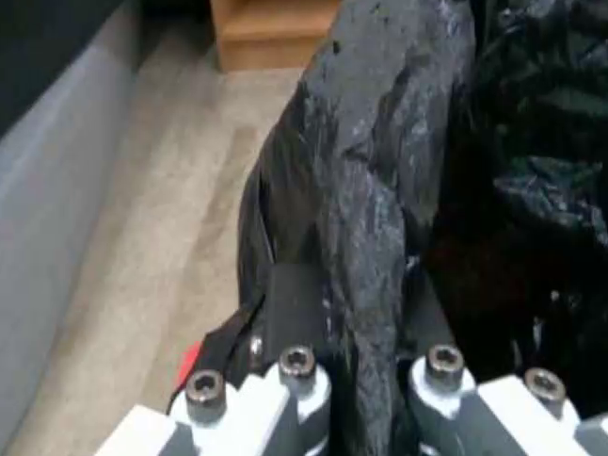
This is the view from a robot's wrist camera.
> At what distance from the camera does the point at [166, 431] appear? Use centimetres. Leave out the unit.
7.9
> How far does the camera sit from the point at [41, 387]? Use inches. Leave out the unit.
20.8
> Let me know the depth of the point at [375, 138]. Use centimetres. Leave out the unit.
10.9
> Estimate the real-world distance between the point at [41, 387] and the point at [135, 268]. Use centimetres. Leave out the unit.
17.1
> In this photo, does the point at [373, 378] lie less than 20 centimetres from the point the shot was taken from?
Yes.
